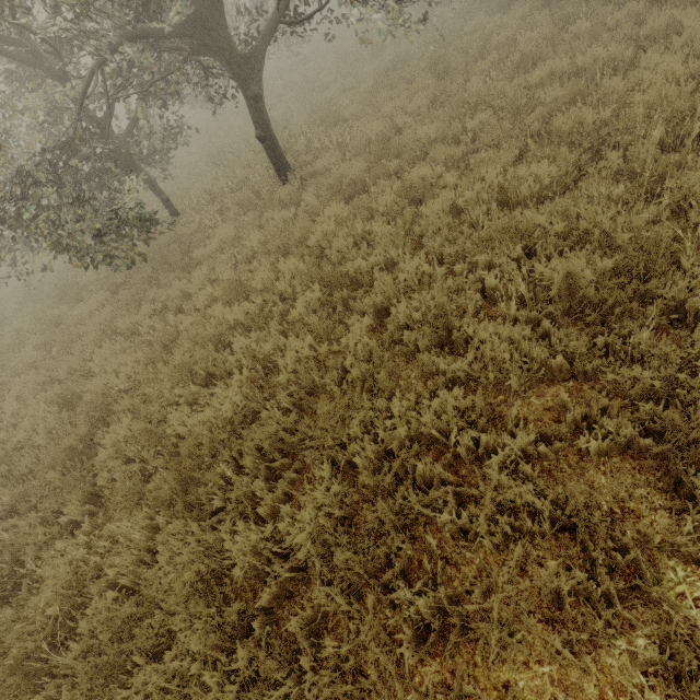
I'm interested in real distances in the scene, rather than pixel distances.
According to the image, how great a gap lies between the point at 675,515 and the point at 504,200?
169 inches

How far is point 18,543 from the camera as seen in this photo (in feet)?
13.5

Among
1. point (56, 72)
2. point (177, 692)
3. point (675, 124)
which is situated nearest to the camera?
point (177, 692)

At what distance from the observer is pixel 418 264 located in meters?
4.33

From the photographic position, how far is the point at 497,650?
2.05m

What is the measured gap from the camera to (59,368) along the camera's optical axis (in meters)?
6.52

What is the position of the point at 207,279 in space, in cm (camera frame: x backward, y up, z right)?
(-693, 140, -283)

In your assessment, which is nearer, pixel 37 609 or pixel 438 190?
pixel 37 609

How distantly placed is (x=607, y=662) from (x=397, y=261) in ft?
14.5

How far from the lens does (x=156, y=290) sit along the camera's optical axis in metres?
7.59

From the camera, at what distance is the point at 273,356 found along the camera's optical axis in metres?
4.70

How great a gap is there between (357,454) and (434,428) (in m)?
0.72

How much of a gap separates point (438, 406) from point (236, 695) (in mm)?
2419

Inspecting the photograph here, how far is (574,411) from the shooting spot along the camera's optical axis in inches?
109

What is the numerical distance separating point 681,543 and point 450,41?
45.2 ft

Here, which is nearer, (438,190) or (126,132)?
(438,190)

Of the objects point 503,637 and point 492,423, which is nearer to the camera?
point 503,637

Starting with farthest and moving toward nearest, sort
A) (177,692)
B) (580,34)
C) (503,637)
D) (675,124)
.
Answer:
(580,34) > (675,124) > (177,692) > (503,637)

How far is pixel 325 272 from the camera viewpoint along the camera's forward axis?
4887mm

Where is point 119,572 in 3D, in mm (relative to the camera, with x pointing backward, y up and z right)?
(-3494, -2222, -2298)

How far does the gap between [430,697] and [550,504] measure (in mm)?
1440

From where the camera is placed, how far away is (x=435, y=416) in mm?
3164
